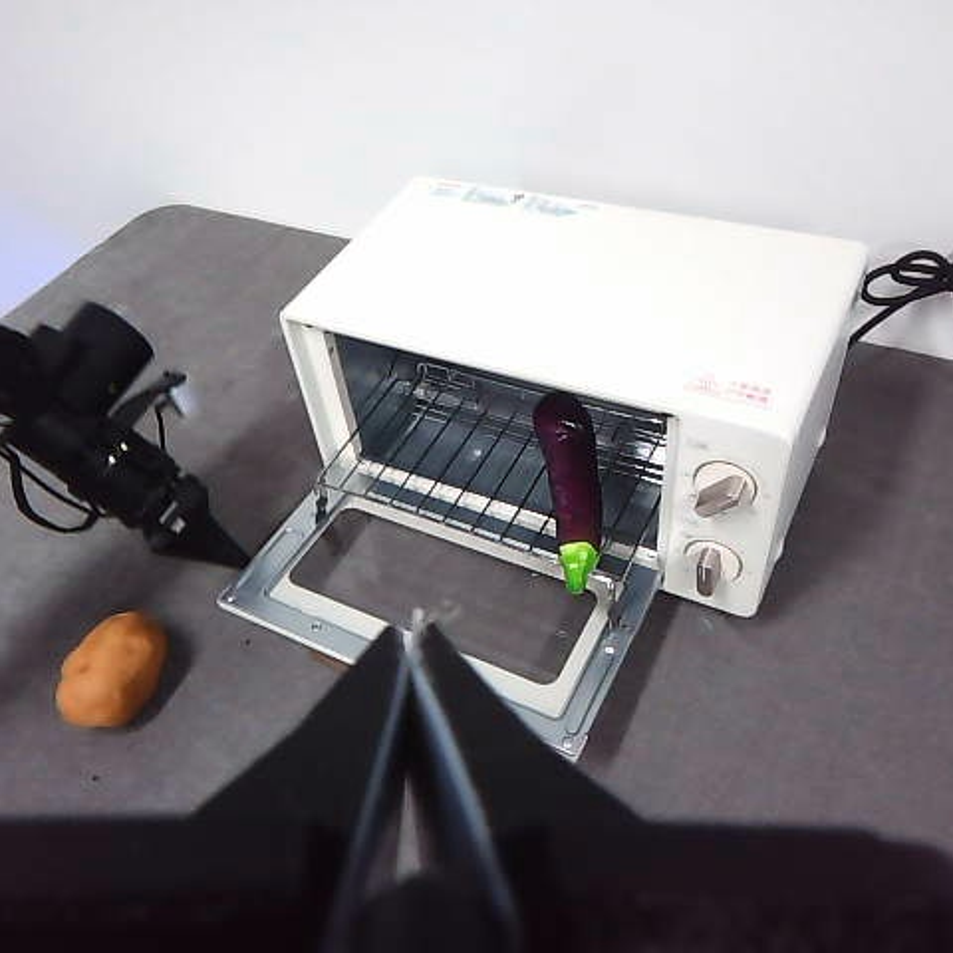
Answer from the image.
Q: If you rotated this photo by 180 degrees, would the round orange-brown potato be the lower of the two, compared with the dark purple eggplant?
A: no
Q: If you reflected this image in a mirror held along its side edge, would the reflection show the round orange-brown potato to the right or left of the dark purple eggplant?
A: right
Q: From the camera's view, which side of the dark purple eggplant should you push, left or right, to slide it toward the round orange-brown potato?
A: right
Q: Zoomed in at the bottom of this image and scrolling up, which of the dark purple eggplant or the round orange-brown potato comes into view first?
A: the round orange-brown potato
